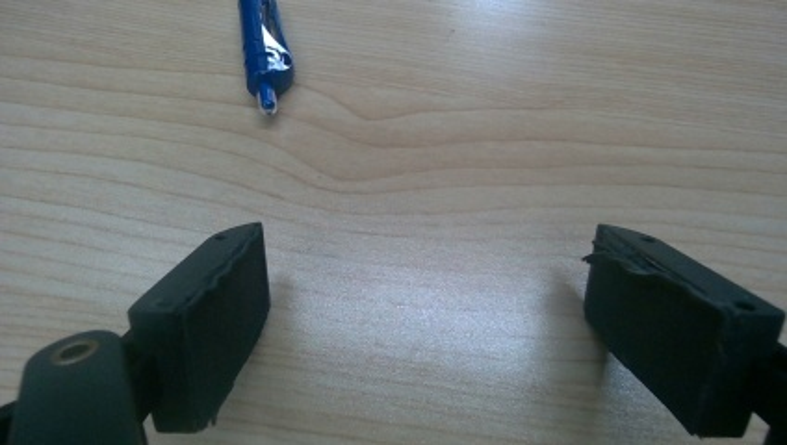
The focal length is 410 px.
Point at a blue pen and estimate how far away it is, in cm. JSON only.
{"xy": [266, 50], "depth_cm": 13.6}
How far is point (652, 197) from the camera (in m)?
0.119
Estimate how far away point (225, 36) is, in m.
0.152
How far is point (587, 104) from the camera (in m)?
0.136
